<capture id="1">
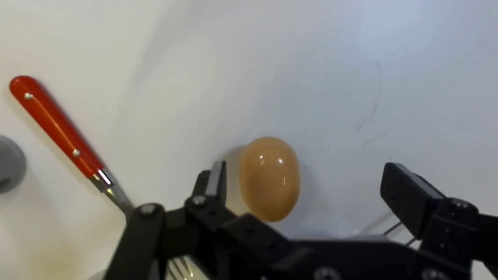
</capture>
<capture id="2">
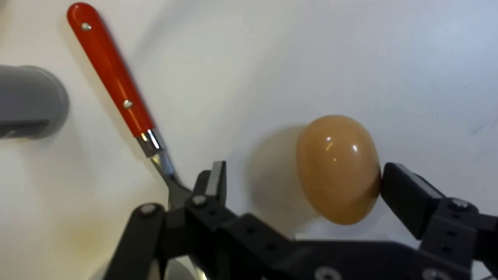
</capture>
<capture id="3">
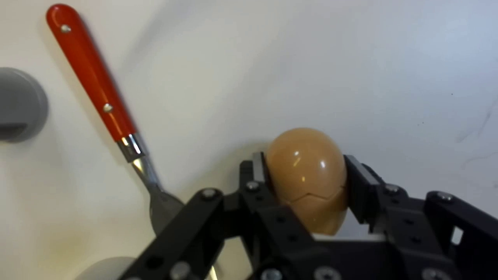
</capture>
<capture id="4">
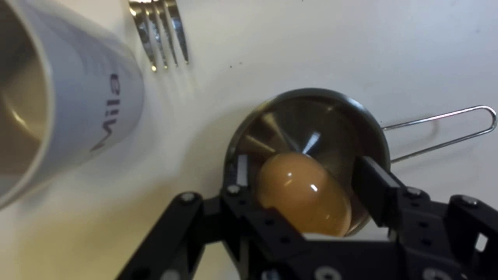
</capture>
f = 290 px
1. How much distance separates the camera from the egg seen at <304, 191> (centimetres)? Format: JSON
{"result_cm": 16.2}
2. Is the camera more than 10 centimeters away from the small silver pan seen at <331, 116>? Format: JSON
{"result": true}
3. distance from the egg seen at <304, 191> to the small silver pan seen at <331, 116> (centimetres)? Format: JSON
{"result_cm": 5.7}
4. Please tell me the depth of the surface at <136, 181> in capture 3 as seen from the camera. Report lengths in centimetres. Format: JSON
{"result_cm": 18.6}
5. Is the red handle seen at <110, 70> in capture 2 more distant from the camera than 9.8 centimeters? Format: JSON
{"result": true}
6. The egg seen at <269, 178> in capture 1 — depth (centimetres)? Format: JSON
{"result_cm": 18.3}
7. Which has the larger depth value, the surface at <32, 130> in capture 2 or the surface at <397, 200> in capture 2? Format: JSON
{"result": "surface at <32, 130> in capture 2"}
